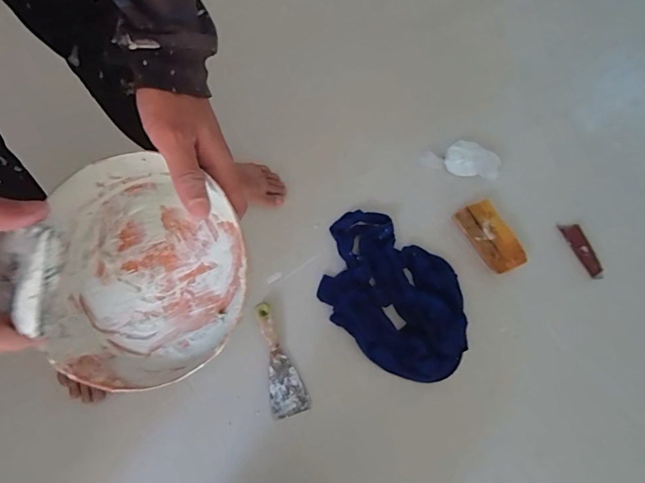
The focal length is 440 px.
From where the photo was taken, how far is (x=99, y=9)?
0.537 meters

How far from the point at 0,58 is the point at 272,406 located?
68.4 centimetres

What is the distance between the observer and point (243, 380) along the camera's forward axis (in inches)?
31.43

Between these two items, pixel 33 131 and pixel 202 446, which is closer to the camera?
pixel 33 131

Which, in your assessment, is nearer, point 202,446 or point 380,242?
point 202,446

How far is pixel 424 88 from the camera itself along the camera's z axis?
1481 mm

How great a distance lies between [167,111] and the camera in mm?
305

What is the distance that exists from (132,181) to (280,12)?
64.32 inches

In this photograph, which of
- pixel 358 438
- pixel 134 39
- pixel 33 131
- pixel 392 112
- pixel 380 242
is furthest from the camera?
pixel 392 112

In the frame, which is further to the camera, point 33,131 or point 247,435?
point 247,435

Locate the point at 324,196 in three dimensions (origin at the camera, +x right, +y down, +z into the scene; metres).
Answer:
(0.005, -0.104, 1.010)

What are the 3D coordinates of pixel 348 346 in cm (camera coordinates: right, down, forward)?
(4.9, 20.3, 84.4)

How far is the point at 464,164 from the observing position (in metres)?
1.039

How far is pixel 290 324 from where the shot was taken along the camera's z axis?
2.774ft

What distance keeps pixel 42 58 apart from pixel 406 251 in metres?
0.718

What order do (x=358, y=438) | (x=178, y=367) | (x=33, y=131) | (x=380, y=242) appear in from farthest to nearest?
(x=380, y=242), (x=358, y=438), (x=33, y=131), (x=178, y=367)

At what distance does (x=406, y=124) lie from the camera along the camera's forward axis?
5.093 feet

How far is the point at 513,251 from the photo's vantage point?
0.912 meters

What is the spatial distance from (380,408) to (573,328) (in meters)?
0.553

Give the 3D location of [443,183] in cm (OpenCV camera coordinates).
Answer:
(28.8, -13.9, 105.1)

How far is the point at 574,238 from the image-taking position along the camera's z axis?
0.986 m

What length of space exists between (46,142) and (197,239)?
0.447 metres

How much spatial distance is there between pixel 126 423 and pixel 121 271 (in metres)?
0.564
